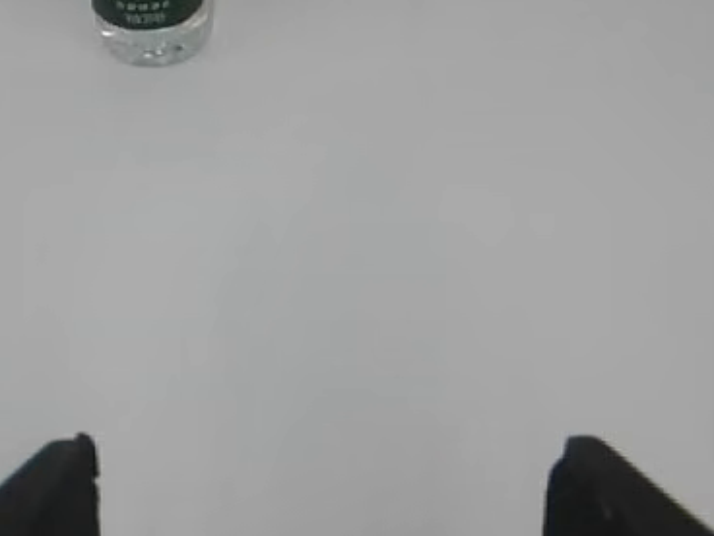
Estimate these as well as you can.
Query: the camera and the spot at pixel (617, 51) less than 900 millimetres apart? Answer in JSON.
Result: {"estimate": true}
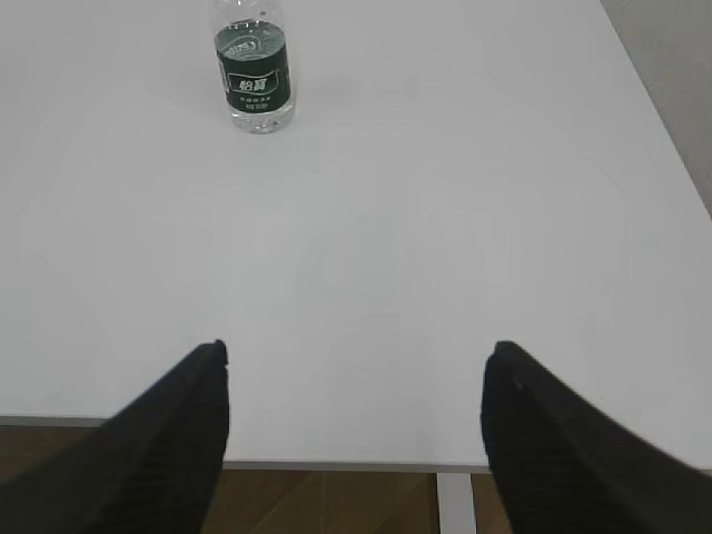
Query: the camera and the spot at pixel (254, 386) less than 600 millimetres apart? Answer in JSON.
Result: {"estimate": true}
